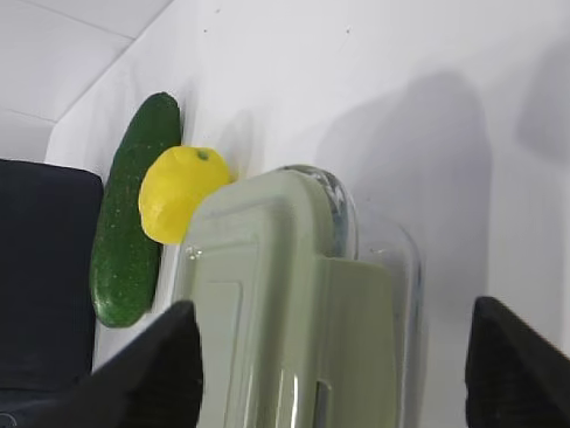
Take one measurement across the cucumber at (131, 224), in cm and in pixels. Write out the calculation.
True size ≈ 16.7 cm
Opposite edges: (114, 326), (153, 94)
Apparent size = sqrt((153 - 114)^2 + (326 - 94)^2) = 235 px
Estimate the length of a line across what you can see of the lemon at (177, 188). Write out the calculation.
True size ≈ 5.9 cm
Opposite edges: (144, 229), (211, 149)
Apparent size = sqrt((211 - 144)^2 + (229 - 149)^2) = 104 px
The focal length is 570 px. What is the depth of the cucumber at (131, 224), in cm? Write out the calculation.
Distance from the camera = focal length * true size / apparent size = 570 * 16.7 / 235 = 40.5 cm
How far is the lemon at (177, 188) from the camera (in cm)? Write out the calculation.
Distance from the camera = focal length * true size / apparent size = 570 * 5.9 / 104 = 32.3 cm
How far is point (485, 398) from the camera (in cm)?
10.9
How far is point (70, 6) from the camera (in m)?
0.554
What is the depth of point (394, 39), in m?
0.238
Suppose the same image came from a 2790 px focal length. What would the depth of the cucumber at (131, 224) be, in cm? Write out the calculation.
Distance from the camera = focal length * true size / apparent size = 2790 * 16.7 / 235 = 198.3 cm
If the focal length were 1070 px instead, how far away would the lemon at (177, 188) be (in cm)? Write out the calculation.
Distance from the camera = focal length * true size / apparent size = 1070 * 5.9 / 104 = 60.7 cm
